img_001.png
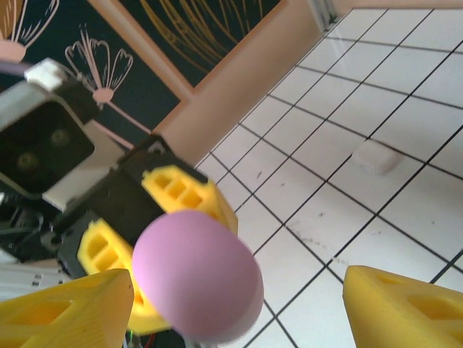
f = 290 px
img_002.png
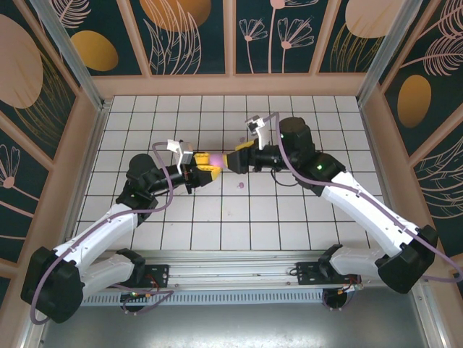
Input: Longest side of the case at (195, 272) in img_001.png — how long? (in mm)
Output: ~60 mm
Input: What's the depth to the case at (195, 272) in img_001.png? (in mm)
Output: ~105 mm
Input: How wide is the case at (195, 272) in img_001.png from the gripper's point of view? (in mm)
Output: ~40 mm
